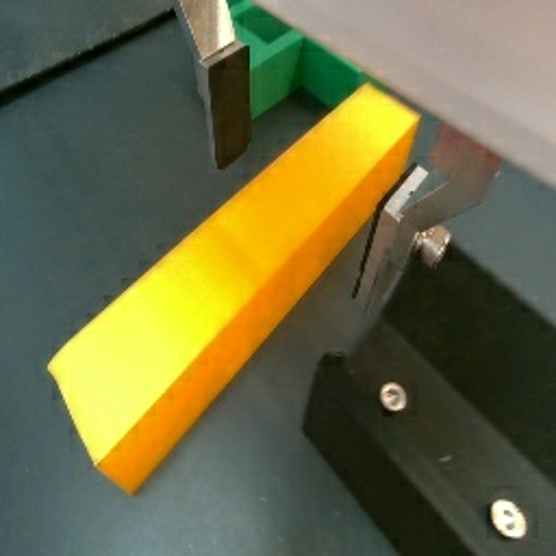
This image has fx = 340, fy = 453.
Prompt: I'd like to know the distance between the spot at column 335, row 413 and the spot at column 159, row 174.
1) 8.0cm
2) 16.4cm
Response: 2)

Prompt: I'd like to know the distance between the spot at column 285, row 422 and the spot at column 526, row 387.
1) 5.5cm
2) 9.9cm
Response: 2)

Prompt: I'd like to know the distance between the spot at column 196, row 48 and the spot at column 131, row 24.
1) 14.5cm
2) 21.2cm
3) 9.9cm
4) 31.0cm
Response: 2)

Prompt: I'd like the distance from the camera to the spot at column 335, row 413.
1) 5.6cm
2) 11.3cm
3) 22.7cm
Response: 2)

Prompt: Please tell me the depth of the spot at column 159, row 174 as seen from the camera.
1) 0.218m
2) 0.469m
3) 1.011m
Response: 1)

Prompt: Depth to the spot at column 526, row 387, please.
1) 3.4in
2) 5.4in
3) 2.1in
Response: 2)

